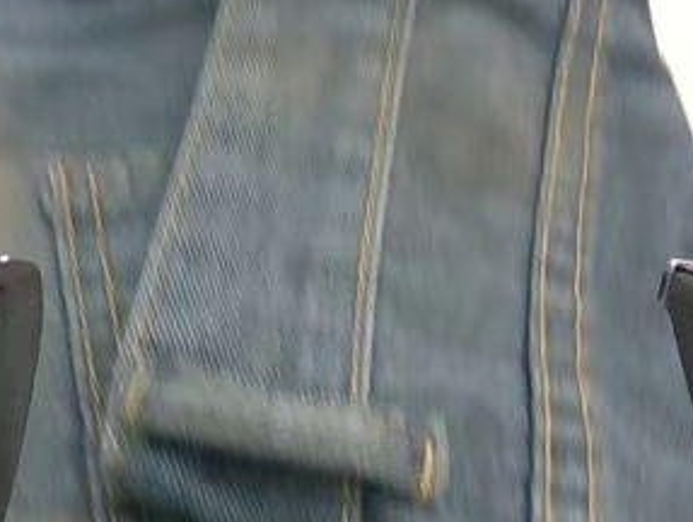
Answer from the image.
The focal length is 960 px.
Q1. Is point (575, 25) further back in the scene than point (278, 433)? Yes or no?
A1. Yes

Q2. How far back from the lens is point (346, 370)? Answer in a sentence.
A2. Point (346, 370) is at a depth of 6.6 inches.

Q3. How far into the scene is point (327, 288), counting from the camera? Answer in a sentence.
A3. From where the picture was taken, point (327, 288) is about 7.2 inches away.

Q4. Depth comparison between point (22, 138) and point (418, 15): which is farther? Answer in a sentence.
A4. Of the two, point (22, 138) and point (418, 15), the farther is point (418, 15).

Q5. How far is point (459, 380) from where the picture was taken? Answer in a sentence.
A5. Looking through the camera, point (459, 380) is about 6.8 inches away.

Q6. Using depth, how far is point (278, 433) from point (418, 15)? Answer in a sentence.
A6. The segment joining point (278, 433) and point (418, 15) has a length of 4.9 inches.

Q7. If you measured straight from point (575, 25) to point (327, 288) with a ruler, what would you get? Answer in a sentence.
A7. distance from point (575, 25) to point (327, 288) is roughly 4.5 inches

